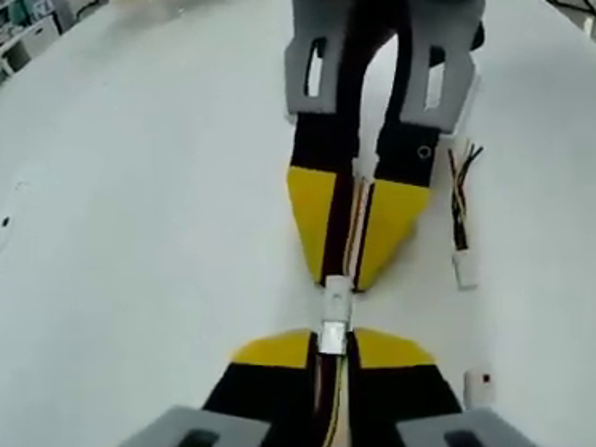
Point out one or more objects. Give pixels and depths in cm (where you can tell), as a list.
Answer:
- white plug (465, 271): 13.5 cm
- small white JST connector (335, 313): 13.2 cm
- white counter (116, 257): 17.9 cm
- thin cable (337, 417)

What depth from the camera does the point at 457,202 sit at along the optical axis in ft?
0.504

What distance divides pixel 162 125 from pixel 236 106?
6.4 centimetres

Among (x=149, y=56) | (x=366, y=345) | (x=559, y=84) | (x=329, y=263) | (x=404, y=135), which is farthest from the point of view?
(x=149, y=56)

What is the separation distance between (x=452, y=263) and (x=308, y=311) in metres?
0.067

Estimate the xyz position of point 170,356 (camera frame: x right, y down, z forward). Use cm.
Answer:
(-5.9, 6.2, 13.9)

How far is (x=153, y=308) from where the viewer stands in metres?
0.155

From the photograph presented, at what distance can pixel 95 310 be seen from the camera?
0.159m

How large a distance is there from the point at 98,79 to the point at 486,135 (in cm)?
44.7

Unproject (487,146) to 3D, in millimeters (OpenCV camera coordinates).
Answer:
(113, -44, 176)

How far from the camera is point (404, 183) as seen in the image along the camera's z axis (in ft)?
0.399

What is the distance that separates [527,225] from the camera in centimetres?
14.1

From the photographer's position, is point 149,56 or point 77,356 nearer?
point 77,356

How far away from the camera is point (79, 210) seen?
0.688ft

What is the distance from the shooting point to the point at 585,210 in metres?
0.135

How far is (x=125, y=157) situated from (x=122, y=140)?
1.11 inches

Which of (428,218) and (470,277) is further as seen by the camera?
(428,218)

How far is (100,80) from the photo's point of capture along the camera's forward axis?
35.7 cm
